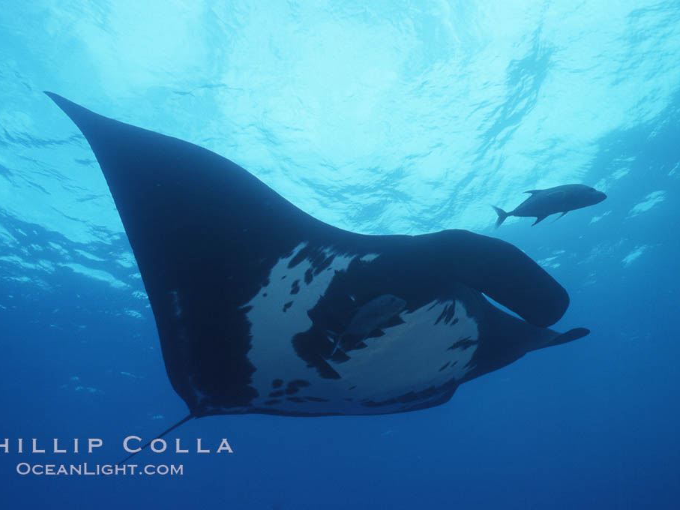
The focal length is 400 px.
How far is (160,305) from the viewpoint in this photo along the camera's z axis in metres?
2.46

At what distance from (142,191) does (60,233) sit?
1641cm

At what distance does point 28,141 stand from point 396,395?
13.9 metres

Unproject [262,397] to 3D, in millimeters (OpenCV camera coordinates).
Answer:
(-603, 1100, 3105)

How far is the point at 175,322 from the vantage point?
2527mm

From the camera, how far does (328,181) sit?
45.0 ft

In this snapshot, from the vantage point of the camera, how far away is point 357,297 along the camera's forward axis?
256cm

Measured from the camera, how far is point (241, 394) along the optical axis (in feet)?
9.83

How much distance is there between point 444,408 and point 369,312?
110 feet

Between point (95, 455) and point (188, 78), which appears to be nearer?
point (188, 78)

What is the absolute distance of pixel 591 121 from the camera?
13663 mm

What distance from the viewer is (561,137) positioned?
13900 mm

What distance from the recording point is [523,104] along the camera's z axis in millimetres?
12725

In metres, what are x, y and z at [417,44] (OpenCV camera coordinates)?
(2.09, -5.63, 10.87)

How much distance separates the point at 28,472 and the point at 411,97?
41.5 metres

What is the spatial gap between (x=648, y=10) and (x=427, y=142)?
6.35 metres

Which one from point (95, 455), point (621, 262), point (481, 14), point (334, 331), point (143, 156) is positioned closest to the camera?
point (143, 156)

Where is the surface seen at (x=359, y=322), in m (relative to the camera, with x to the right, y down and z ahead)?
(0.11, 0.39, 2.37)

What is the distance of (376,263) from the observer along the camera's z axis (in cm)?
246

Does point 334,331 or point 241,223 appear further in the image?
point 334,331

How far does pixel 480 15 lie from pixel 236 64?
6.38 m

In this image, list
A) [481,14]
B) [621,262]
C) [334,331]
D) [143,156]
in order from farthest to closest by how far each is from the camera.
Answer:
1. [621,262]
2. [481,14]
3. [334,331]
4. [143,156]

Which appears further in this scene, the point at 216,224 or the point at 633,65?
the point at 633,65
